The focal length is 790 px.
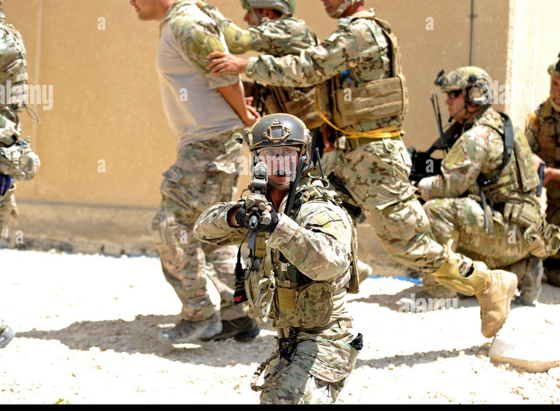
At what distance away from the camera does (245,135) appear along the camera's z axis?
3.24 m

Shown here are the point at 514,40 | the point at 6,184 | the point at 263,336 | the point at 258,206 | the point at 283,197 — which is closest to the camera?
the point at 258,206

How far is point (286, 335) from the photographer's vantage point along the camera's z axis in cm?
328

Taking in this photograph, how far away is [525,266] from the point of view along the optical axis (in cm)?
603

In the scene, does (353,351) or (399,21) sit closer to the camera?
(353,351)

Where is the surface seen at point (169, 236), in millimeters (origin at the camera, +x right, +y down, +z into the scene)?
(-681, 192, 4864)

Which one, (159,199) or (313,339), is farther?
(159,199)

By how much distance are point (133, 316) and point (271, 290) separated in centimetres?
293

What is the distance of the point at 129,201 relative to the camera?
7.86 metres

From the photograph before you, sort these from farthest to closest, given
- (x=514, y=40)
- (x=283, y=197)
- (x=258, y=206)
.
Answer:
(x=514, y=40)
(x=283, y=197)
(x=258, y=206)

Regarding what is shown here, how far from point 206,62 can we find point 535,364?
260 centimetres

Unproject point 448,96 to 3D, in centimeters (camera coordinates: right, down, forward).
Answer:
(133, -86, 629)

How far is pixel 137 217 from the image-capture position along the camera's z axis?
25.4 feet

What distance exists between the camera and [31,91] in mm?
8289

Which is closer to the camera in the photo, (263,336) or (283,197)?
(283,197)

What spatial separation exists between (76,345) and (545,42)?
476cm

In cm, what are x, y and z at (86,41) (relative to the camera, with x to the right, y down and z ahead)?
(-193, -163, 785)

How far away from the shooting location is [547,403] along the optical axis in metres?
4.11

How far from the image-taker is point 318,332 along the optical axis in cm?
318

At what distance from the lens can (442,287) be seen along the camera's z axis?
606cm

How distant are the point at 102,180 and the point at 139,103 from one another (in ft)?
2.83
